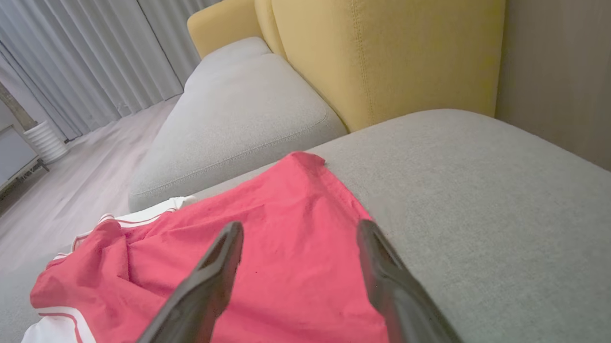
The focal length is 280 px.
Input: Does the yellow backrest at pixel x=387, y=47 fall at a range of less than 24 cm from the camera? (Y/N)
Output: N
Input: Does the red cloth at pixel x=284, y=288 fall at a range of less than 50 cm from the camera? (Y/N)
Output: Y
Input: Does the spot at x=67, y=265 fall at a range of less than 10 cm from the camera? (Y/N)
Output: N
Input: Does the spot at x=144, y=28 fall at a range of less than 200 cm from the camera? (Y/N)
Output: N
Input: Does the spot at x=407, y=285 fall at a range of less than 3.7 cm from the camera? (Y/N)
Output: N
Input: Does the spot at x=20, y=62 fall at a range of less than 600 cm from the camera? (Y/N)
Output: Y
